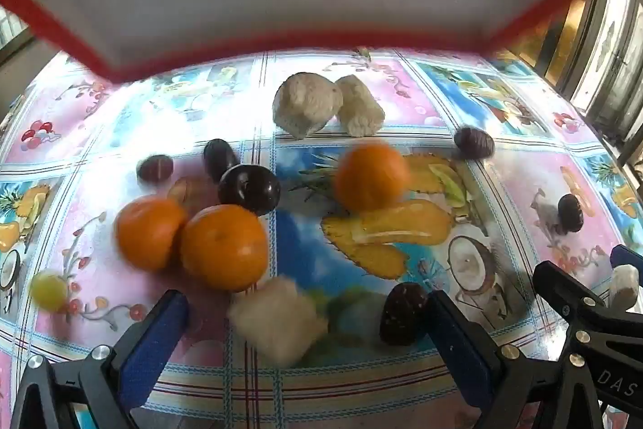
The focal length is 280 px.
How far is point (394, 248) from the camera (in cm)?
13.1
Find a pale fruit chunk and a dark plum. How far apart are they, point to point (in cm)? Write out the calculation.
Pale fruit chunk: pixel (276, 324), depth ≈ 10.0 cm
Dark plum: pixel (248, 189), depth ≈ 12.1 cm
Offset in the image plane ≈ 5.5 cm
Depth offset = 12.1 - 10.0 = 2.1 cm
Distance = sqrt(offset in the image plane^2 + depth offset^2) = sqrt(5.5^2 + 2.1^2) = 5.9 cm
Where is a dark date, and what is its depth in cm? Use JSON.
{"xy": [403, 313], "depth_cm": 9.8}
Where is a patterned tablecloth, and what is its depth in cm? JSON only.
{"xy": [512, 176], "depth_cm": 16.1}
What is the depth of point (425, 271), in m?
0.12
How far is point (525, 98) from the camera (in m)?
0.24
